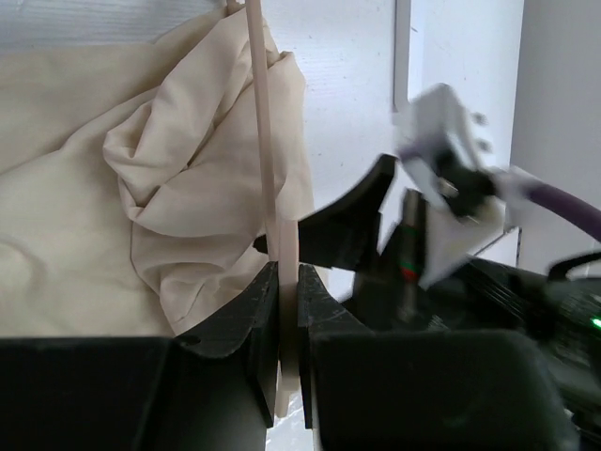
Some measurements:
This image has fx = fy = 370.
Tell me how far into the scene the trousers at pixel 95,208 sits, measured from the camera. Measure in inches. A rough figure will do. 10in.
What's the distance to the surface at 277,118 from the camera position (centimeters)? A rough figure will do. 30cm.
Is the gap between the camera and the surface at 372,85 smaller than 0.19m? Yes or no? No.
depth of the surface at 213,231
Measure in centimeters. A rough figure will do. 27cm.
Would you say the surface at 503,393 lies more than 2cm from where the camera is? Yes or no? Yes.
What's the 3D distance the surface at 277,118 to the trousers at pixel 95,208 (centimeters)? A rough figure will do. 15cm.
